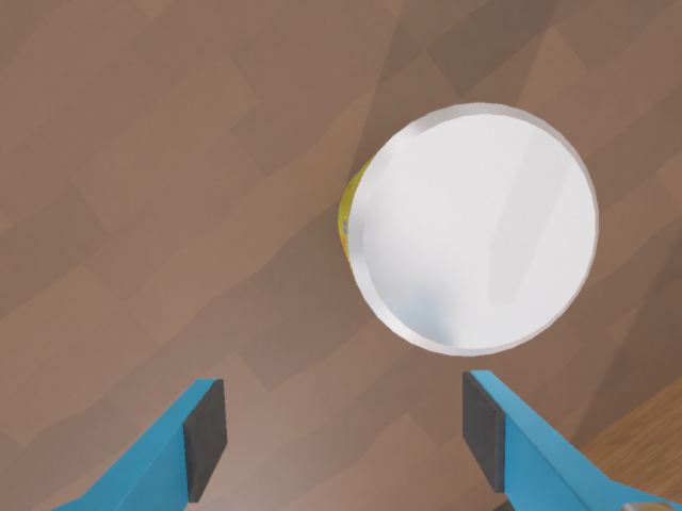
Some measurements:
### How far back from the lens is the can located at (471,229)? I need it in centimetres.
10

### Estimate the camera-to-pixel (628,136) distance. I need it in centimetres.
21

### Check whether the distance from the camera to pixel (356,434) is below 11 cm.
Nope

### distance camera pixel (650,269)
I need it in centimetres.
22

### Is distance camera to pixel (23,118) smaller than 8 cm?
Nope

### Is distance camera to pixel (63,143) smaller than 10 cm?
Nope

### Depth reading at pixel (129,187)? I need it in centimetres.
20

